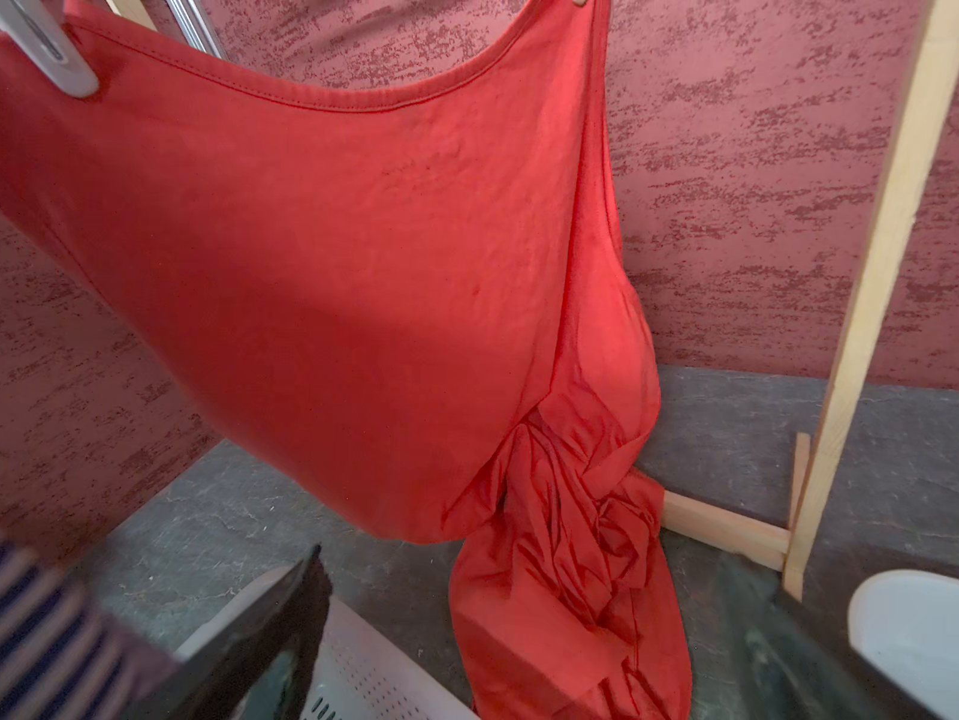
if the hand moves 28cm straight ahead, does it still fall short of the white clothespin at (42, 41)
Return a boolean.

False

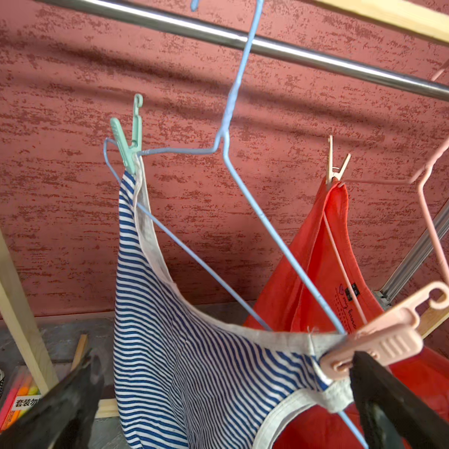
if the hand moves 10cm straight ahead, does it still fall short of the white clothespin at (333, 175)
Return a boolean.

True

